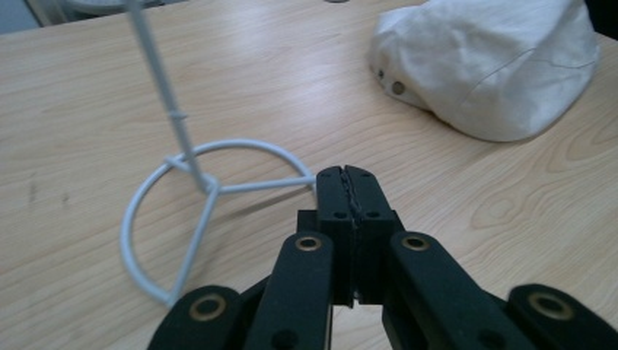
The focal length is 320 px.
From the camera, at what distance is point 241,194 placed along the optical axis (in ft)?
0.768

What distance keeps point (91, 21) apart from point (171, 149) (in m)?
0.281

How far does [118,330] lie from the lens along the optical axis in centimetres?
17.2

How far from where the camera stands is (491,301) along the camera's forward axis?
5.4 cm

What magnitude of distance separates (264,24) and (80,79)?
0.221 m

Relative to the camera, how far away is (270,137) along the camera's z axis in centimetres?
27.3

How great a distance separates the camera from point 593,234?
220mm

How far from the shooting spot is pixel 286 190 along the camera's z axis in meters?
0.237

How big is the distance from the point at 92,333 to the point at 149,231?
6.4 cm

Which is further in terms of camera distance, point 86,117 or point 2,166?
point 86,117

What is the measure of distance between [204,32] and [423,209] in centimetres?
33.6

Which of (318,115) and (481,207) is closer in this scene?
(481,207)

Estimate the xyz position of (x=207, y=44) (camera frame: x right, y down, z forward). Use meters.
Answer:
(-0.121, -0.155, 0.374)

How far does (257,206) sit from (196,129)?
102mm

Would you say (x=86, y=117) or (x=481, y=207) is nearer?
(x=481, y=207)

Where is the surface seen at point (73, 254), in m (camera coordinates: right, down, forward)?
(-0.150, 0.050, 0.199)

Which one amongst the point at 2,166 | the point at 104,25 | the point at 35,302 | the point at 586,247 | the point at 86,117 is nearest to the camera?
the point at 35,302

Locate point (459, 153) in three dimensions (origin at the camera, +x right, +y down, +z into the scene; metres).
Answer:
(0.128, -0.018, 0.267)

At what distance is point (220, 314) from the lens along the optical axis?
56mm

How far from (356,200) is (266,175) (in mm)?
164

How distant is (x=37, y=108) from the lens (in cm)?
28.9

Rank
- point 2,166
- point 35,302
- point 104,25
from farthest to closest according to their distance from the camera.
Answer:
point 104,25 > point 2,166 > point 35,302

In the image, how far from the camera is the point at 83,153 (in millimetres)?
255
